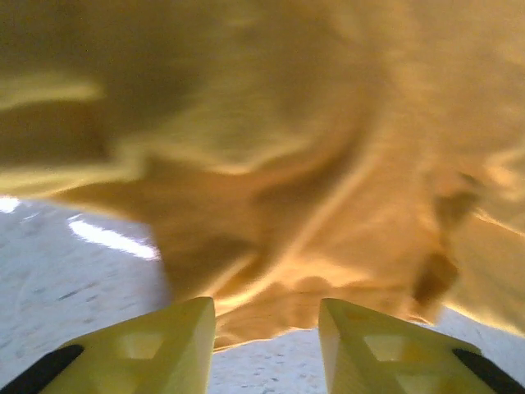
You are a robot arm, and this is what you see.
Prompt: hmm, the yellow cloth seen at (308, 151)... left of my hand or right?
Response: Right

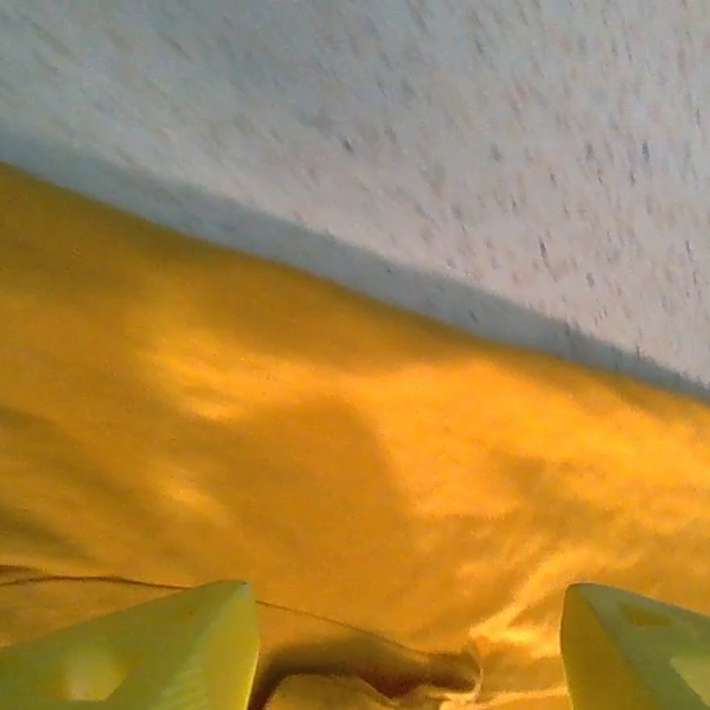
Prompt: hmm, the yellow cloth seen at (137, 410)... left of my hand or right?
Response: Left

